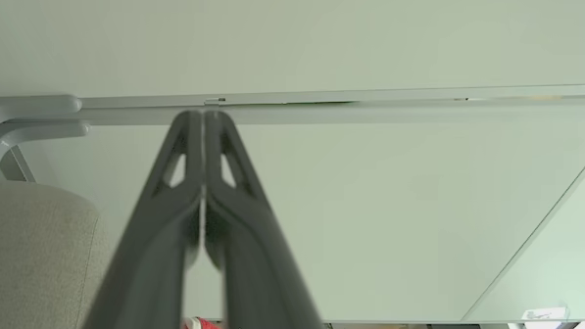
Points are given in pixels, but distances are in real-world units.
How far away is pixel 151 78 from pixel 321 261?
731mm

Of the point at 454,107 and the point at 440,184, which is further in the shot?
the point at 440,184

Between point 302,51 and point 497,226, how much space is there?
2.334 feet

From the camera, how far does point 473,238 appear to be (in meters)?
1.260

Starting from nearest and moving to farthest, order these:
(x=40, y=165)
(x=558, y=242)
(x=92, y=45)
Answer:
(x=92, y=45) → (x=40, y=165) → (x=558, y=242)

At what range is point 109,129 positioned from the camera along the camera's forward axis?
0.861 meters

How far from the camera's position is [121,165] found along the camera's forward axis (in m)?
0.949

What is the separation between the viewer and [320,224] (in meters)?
1.175

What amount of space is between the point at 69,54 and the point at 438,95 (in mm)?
621

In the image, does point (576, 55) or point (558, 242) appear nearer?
point (576, 55)

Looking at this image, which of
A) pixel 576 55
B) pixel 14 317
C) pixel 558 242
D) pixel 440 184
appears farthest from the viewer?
pixel 558 242

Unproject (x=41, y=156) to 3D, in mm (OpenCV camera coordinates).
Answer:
(-500, -10, 901)

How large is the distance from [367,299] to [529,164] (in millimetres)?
650

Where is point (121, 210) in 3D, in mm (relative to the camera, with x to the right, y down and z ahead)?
(-384, 108, 1063)

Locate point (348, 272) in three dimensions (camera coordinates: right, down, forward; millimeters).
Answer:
(140, 281, 1371)

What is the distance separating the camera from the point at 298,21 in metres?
0.715

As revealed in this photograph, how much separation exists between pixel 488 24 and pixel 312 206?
52.4cm

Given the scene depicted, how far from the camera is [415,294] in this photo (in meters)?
1.496

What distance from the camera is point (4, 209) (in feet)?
1.903

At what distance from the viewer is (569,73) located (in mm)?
863

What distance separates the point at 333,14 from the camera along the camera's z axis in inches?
28.12

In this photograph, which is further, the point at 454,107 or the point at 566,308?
the point at 566,308

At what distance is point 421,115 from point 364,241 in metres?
0.441
